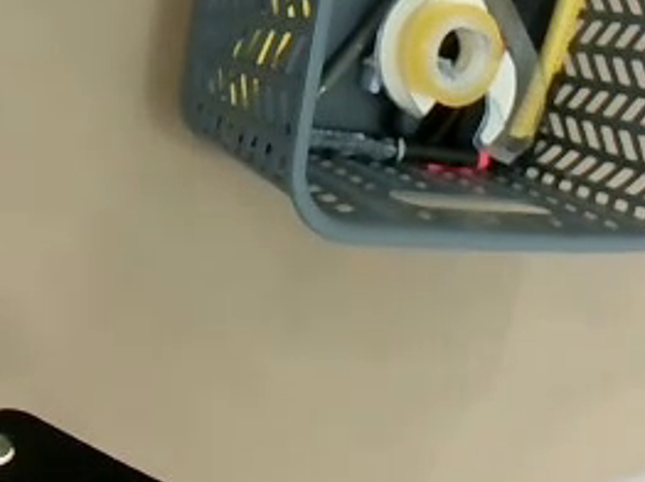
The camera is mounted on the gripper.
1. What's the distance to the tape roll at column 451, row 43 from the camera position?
Approximately 15.3 in
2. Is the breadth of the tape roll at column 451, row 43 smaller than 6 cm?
Yep
